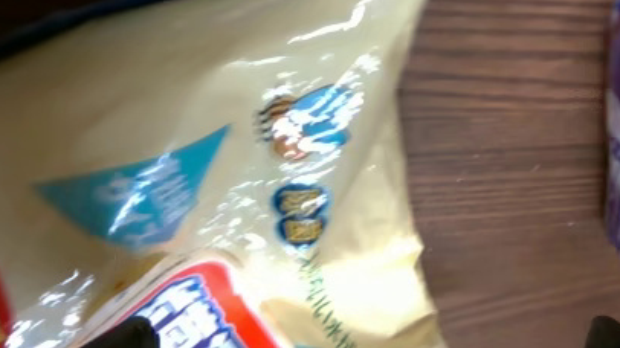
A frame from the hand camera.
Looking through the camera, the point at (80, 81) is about 0.08 m away.
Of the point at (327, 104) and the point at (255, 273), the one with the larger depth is the point at (255, 273).
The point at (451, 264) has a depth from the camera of 0.20 m.
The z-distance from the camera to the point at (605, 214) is 0.18 m.
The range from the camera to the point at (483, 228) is 0.18 m.
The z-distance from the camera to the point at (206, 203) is 0.10 m.
